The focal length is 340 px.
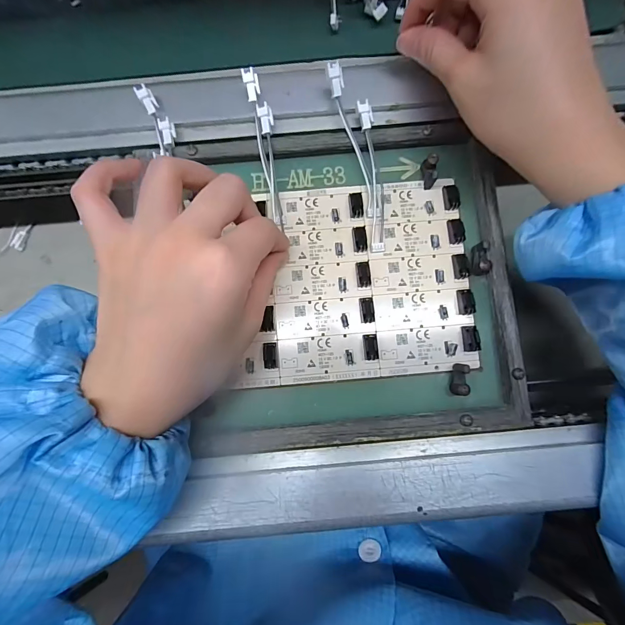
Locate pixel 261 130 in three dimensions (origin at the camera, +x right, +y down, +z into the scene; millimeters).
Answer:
(-34, -120, 226)

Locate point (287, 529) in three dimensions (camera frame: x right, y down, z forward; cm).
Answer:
(-1.5, 12.9, 20.4)

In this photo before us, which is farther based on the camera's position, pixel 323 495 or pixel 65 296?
pixel 323 495

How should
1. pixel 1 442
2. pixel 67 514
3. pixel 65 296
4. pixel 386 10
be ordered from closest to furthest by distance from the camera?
pixel 1 442 → pixel 67 514 → pixel 65 296 → pixel 386 10

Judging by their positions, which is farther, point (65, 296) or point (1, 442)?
point (65, 296)

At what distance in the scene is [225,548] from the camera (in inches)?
13.04

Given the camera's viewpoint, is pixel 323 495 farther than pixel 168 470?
Yes

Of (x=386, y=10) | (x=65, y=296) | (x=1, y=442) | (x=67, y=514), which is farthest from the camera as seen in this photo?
(x=386, y=10)

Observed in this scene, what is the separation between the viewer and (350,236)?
0.233m

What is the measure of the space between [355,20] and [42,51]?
0.776ft

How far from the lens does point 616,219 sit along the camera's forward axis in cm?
15.3

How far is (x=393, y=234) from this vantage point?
0.234 meters

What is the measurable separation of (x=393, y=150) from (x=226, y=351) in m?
0.182

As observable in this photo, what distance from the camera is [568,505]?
203 millimetres

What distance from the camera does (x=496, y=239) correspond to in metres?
0.225

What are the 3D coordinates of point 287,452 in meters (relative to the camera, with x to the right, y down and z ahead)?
(-0.016, 0.088, 0.216)

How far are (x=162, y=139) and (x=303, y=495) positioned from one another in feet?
0.800

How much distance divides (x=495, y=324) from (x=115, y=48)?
1.102ft

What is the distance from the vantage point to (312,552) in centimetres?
32.1

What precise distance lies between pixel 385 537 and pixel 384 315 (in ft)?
0.731

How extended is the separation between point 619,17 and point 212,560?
1.782 ft

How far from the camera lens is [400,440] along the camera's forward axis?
8.57 inches

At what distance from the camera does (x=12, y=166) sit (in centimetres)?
24.6
